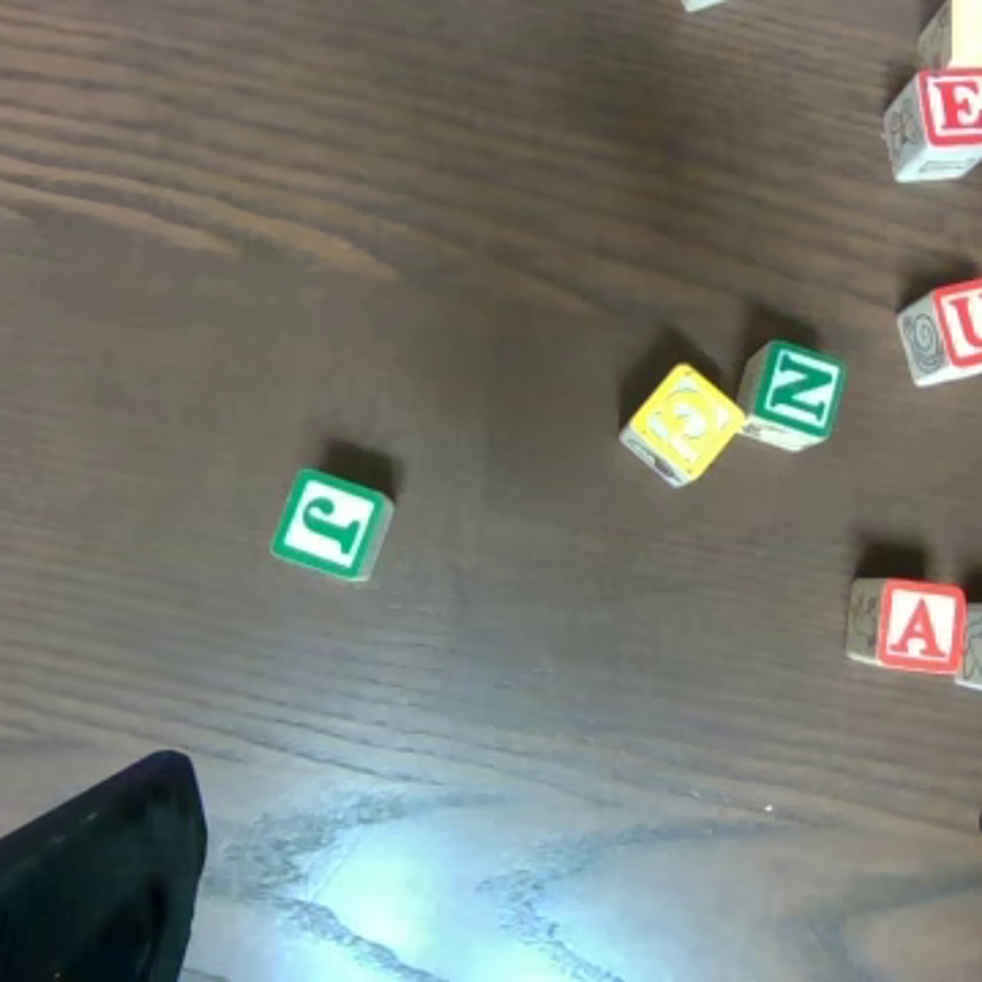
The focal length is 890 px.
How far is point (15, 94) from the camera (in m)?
0.327
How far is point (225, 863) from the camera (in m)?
0.307
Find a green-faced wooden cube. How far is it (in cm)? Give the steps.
Pixel: (336, 519)
Edge pixels: (284, 509), (382, 542)
Span in the image = sqrt((382 - 284)^2 + (542 - 509)^2) = 103 px
Real span ≈ 3.3 cm
Distance = focal length * real span / span in the image = 890 * 3.3 / 103 = 28.5 cm
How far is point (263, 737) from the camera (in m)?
0.312
